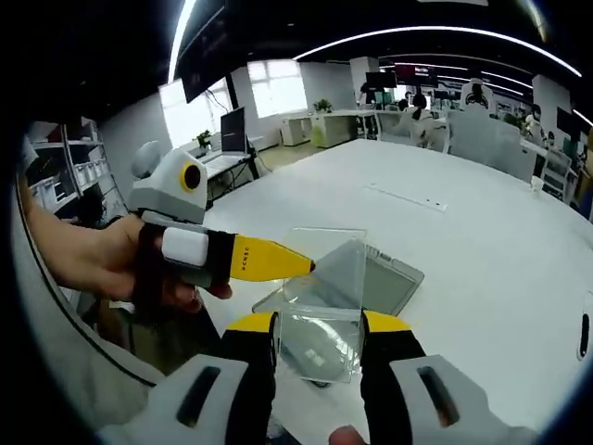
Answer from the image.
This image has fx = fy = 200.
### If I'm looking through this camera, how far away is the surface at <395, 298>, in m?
0.274m

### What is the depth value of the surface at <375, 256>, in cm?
34.9cm

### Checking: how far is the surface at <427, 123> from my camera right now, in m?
1.730m

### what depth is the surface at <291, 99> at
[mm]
4510mm

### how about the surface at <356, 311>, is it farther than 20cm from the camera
Nope

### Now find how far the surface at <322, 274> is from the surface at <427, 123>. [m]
2.398m

